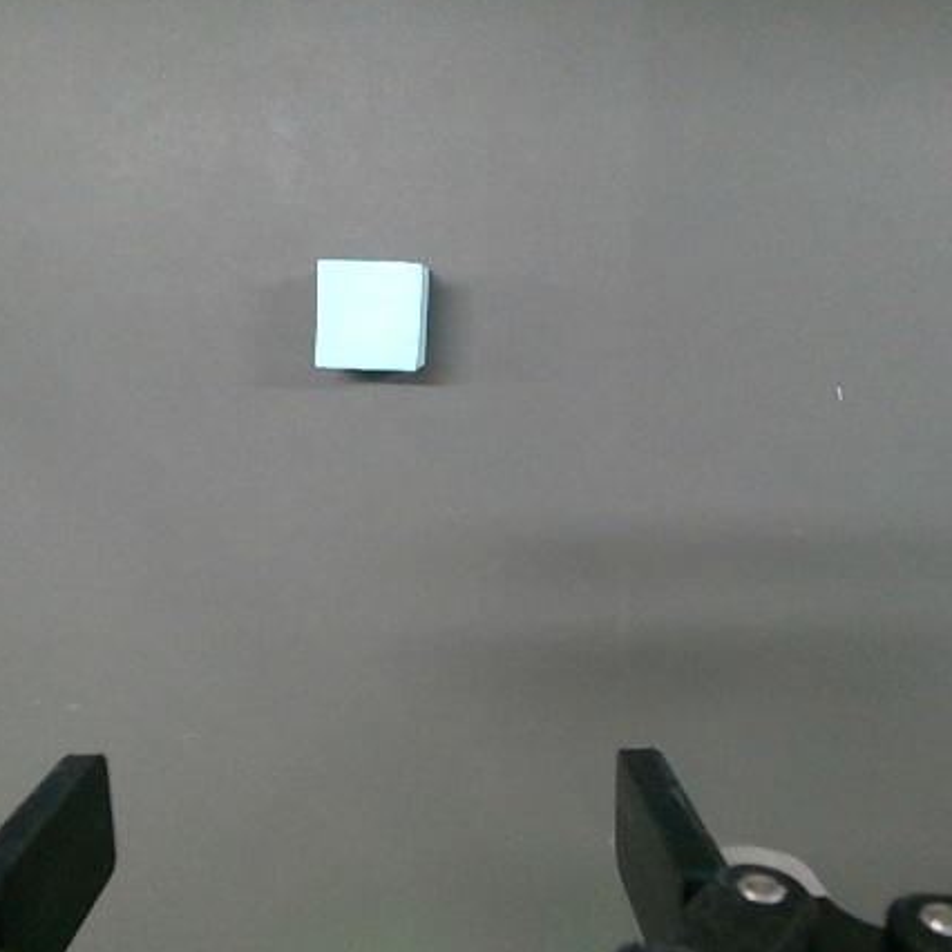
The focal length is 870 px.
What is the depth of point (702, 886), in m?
0.113
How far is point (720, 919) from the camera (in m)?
0.100
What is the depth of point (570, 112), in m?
0.510
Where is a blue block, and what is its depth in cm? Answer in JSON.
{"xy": [367, 302], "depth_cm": 47.9}
